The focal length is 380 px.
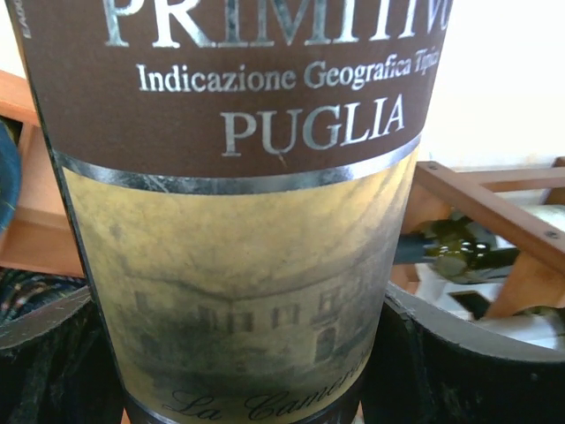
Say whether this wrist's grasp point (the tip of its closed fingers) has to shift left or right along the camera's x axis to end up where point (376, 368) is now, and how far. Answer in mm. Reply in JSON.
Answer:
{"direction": "right", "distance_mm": 40}

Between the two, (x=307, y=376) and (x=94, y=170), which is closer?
(x=94, y=170)

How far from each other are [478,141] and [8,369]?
0.399 m

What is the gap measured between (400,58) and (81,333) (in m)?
0.084

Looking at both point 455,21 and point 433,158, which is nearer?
point 455,21

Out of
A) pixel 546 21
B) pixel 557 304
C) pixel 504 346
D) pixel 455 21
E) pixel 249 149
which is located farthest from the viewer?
pixel 546 21

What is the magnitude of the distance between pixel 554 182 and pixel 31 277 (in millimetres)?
447

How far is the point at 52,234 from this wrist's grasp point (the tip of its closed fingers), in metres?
0.162

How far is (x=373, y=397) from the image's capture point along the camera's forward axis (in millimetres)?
109

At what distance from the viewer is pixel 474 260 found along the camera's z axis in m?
0.351

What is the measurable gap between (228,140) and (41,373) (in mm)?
57

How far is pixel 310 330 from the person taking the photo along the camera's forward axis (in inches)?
2.70

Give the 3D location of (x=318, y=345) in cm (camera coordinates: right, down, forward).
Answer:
(0.7, 2.5, 7.1)

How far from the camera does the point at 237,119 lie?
48 millimetres

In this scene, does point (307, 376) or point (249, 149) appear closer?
point (249, 149)

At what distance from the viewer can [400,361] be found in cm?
9.1

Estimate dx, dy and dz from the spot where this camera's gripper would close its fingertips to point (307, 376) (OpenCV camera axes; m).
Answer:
(0.019, 0.010, -0.074)

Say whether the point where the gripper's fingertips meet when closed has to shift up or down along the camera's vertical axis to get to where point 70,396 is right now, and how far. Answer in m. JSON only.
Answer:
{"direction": "down", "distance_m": 0.018}

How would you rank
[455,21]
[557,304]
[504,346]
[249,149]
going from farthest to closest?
1. [455,21]
2. [557,304]
3. [504,346]
4. [249,149]

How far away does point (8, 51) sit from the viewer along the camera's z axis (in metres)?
0.192

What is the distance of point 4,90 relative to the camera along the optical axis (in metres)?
0.171

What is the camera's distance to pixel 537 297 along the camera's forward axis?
0.865ft

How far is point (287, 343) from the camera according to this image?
0.068 m

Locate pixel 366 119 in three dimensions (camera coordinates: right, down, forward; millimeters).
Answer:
(12, -13, 54)

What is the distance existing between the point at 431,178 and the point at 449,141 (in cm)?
4.9

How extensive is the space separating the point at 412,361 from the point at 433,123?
11.54 inches

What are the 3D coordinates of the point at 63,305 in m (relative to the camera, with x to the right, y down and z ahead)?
(-0.055, 0.023, 0.092)
